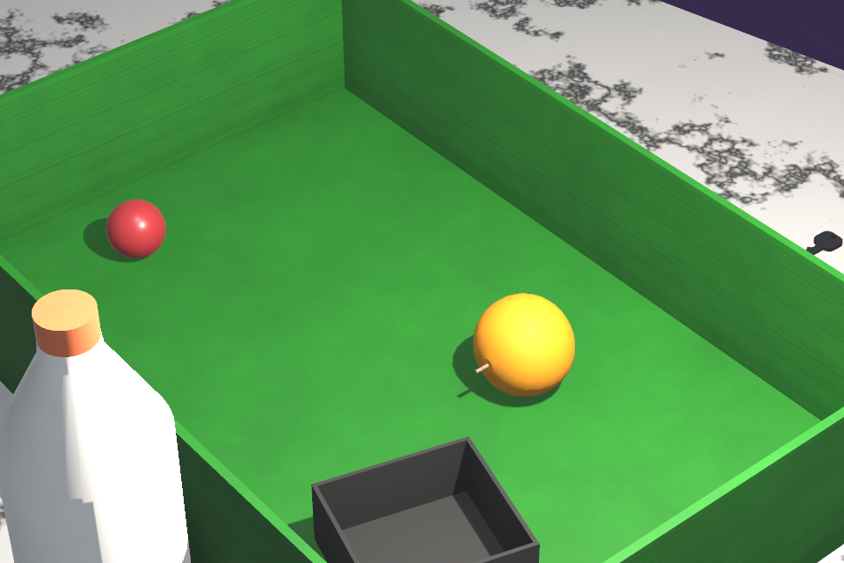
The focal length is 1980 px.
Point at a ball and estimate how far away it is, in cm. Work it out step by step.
Location: (135, 229)
Opposite edges: (106, 228), (165, 228)
Size in pixels = 165 - 106 = 59 px
Real size ≈ 4.2 cm
Depth = focal length * real size / size in pixels = 1980 * 4.2 / 59 = 140.9 cm
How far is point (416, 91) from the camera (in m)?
1.528
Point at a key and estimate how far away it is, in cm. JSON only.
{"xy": [825, 243], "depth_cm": 144.8}
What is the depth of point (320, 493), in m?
1.186
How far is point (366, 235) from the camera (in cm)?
145.9
